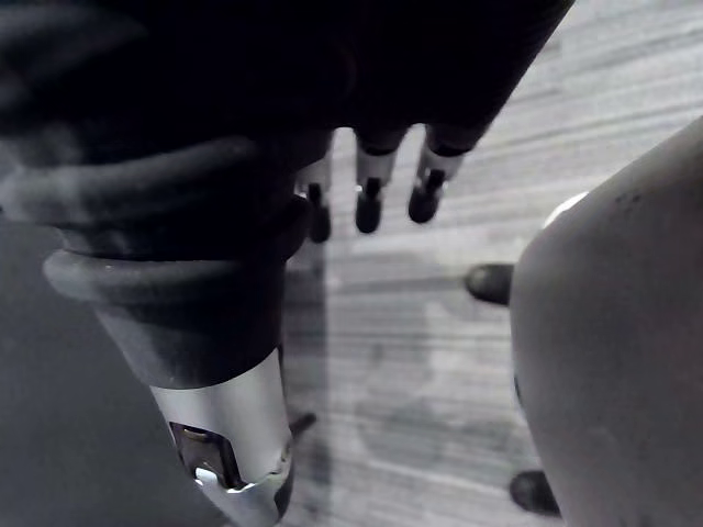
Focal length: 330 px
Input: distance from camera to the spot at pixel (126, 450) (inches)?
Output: 13.0 inches
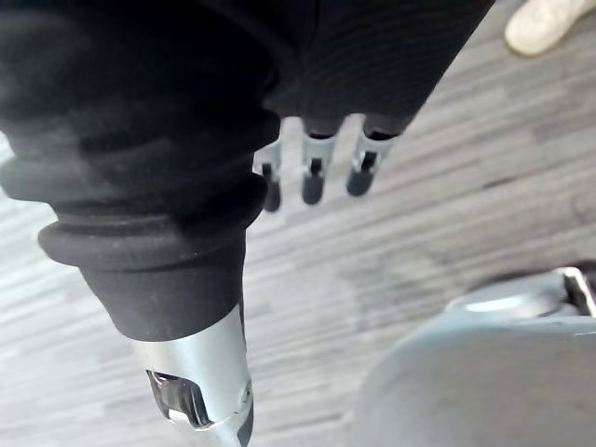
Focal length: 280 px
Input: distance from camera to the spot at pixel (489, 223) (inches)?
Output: 18.3 inches
